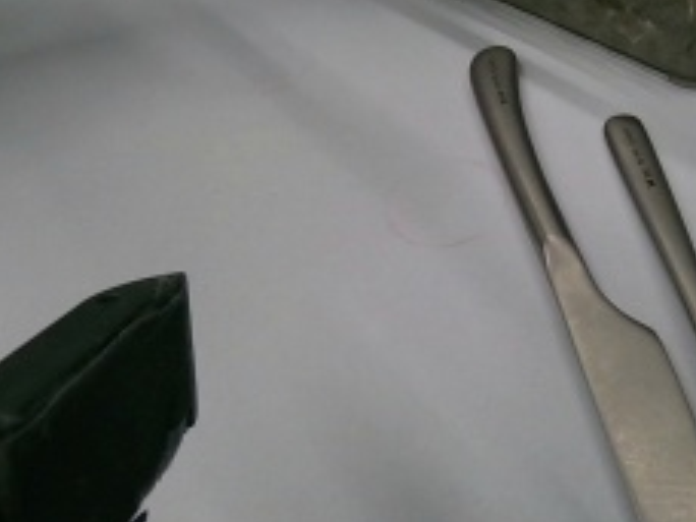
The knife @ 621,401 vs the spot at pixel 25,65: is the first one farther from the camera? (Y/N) N.
